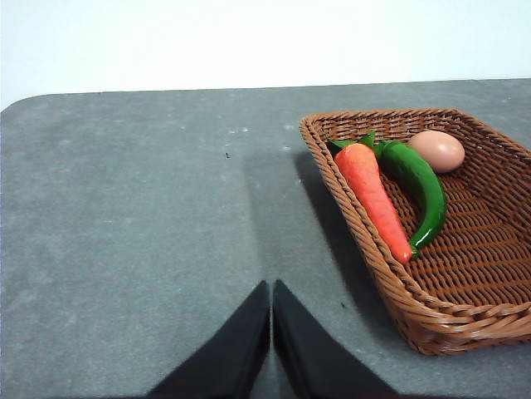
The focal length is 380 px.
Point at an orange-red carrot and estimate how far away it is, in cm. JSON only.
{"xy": [357, 161], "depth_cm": 35.3}
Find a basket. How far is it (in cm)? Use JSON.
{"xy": [430, 307], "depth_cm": 19.3}
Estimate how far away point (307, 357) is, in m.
0.077
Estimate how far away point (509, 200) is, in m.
0.348
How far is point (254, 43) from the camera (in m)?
0.697
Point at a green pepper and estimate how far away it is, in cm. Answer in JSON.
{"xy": [401, 162], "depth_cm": 38.4}
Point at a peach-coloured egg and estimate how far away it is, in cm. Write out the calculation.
Pixel: (441, 150)
Endpoints: (422, 131), (457, 167)
Apparent span = √((457 - 422)² + (167 - 131)²) = 50 px
True span ≈ 5.3 cm
Depth = focal length · true span / apparent span = 380 · 5.3 / 50 = 40.3 cm
